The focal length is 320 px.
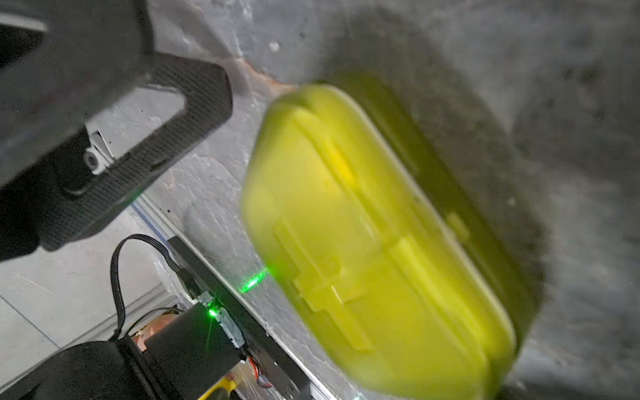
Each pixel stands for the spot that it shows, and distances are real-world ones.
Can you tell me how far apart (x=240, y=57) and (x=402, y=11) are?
62 millimetres

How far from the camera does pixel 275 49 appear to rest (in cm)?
9.2

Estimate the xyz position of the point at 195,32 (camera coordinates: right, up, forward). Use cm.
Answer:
(-4.2, 5.4, 12.1)

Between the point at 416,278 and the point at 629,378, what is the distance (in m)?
0.046

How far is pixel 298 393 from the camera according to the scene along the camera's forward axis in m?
0.231

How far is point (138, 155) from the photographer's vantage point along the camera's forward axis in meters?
0.114

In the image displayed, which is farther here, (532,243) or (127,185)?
(127,185)

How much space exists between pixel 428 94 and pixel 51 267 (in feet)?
1.942

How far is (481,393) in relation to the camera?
5.8cm

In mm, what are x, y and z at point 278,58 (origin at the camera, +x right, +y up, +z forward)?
(-11, 36, 93)

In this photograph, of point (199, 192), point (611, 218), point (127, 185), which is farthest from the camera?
point (199, 192)

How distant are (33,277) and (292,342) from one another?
0.453 meters

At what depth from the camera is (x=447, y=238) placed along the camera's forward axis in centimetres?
5.8

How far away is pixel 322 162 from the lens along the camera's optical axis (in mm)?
64

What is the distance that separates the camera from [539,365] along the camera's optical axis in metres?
0.069

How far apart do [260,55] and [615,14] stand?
83mm

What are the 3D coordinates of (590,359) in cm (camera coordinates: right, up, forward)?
(5.6, -3.1, 5.8)

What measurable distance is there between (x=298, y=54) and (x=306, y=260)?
0.049 metres

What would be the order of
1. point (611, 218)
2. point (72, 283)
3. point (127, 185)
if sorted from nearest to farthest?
point (611, 218), point (127, 185), point (72, 283)

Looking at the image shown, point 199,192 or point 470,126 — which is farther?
point 199,192

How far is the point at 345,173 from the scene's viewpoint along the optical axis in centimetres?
6.2

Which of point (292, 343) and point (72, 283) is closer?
point (292, 343)

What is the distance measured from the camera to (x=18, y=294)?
0.484m
